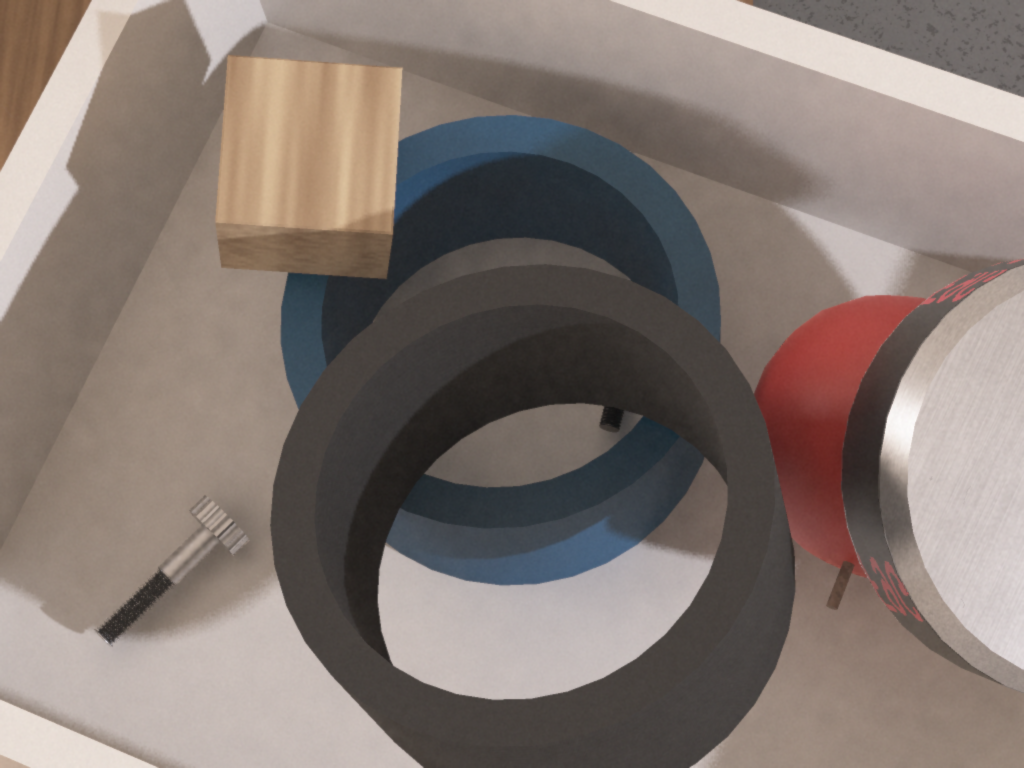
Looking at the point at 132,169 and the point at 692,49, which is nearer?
the point at 692,49

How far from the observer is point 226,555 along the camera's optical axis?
51.3 centimetres

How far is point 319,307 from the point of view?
0.48 metres

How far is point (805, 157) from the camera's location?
502mm

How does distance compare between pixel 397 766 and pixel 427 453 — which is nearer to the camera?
pixel 427 453

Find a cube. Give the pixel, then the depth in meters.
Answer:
[308, 166], 0.450 meters

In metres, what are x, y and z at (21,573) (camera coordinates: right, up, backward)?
(-0.112, -0.043, -0.515)

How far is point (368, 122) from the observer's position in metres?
0.45

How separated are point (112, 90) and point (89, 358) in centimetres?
7.2

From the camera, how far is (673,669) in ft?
1.27

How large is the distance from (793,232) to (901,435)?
127 mm

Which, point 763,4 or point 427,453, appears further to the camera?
point 763,4

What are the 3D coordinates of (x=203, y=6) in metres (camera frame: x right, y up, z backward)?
(-0.071, 0.086, -0.515)

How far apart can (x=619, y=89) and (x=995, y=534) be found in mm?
151

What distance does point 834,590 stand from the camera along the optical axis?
0.47 m

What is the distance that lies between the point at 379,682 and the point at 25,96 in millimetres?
226

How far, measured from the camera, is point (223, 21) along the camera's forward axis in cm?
53.0

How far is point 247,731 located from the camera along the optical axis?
1.637 feet
